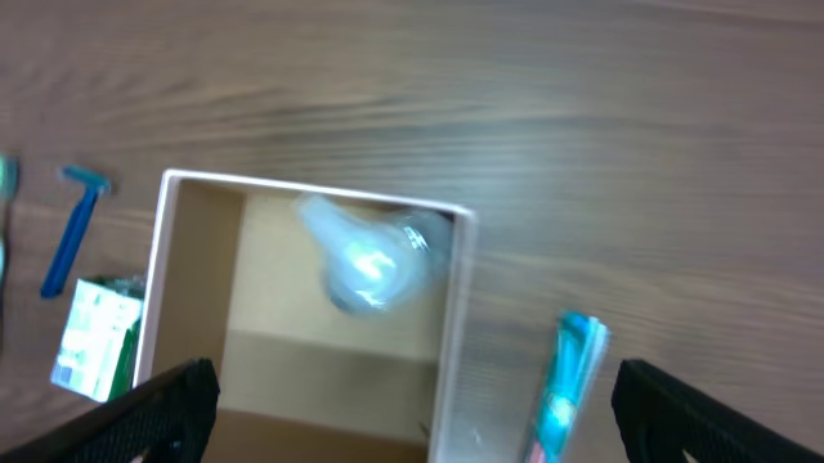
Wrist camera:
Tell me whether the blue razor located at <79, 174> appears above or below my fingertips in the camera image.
The blue razor located at <79, 174> appears above the fingertips in the camera image.
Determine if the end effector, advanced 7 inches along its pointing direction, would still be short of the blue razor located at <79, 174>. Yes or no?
Yes
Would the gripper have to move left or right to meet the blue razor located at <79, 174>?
Easy: left.
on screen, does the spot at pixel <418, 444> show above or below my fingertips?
In the photo, the spot at pixel <418, 444> is below the fingertips.
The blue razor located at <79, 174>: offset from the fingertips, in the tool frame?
Move the gripper 11.0 inches to the left, 1.2 inches down and 10.3 inches forward.
